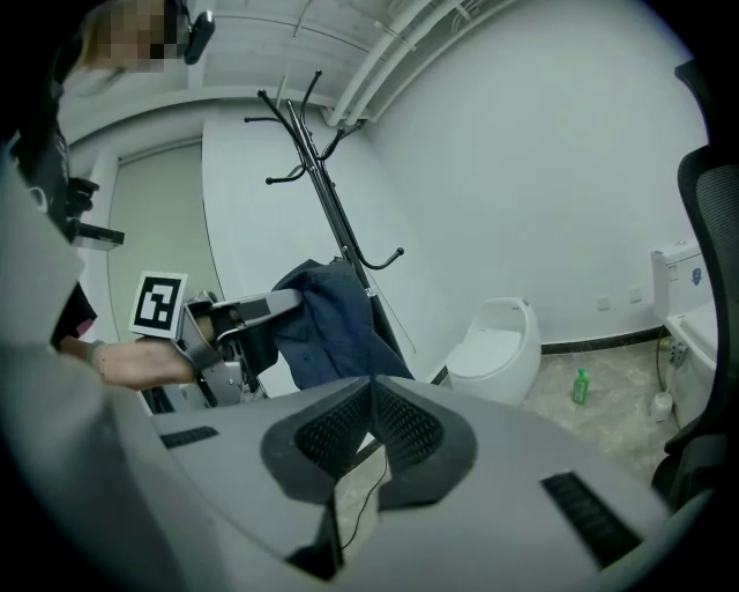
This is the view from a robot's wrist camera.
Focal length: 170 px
Please tell me the depth of point 426,250 as seen from the camera.
about 62.0 inches
Compared with point 269,202, is point 471,252 farther from the camera?
yes
Point 222,209 and point 382,242: which one is nearer to the camera?
point 222,209
Please compute the straight-line distance between point 426,250 and point 382,242.
about 20.3 inches
i need the depth for point 270,265
about 33.5 inches
Please tell me the depth of point 525,327 as seen from the camera.
about 30.1 inches
Give an estimate of the distance between point 525,327 and point 471,252.
about 28.5 inches
